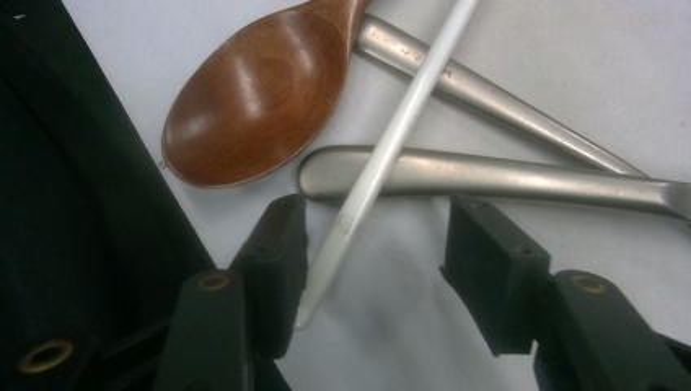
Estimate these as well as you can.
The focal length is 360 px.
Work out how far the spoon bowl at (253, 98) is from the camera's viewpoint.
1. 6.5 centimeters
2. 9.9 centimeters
2
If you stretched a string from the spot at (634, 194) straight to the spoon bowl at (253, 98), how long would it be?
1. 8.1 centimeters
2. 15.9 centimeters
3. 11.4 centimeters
3
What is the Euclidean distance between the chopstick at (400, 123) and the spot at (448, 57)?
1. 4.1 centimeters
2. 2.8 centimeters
2
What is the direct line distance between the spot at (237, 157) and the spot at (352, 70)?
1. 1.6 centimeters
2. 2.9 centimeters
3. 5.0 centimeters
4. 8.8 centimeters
3
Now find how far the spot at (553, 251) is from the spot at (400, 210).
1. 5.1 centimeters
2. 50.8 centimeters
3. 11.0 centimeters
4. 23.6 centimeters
1
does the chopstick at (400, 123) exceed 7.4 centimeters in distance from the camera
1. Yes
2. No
1
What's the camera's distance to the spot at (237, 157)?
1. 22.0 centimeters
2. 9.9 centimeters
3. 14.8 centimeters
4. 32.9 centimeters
2
